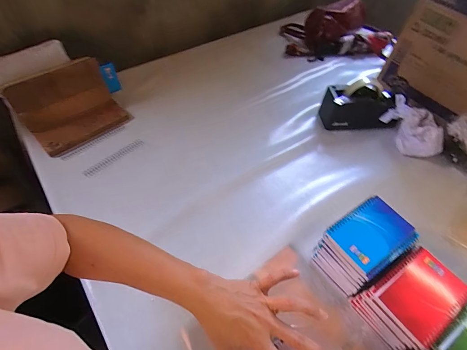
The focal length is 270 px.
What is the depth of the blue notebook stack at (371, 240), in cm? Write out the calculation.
Edge pixels: (325, 275), (399, 214)
Physical span ≈ 16.8 cm
Span in the image = sqrt((399 - 325)^2 + (275 - 214)^2) = 96 px
Distance from the camera = focal length * physical span / span in the image = 270 * 16.8 / 96 = 47.2 cm
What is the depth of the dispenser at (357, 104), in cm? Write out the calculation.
Edge pixels: (319, 108), (395, 102)
Physical span ≈ 19.7 cm
Span in the image = sqrt((395 - 319)^2 + (108 - 102)^2) = 76 px
Distance from the camera = focal length * physical span / span in the image = 270 * 19.7 / 76 = 70.0 cm
